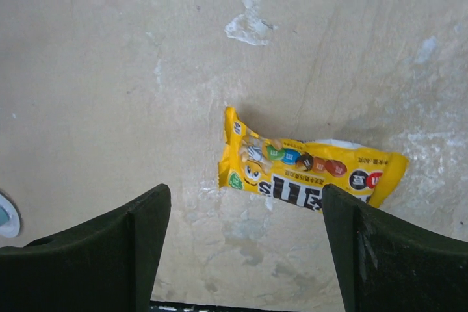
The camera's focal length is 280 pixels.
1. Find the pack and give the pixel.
<309, 170>
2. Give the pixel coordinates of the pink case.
Not in the image
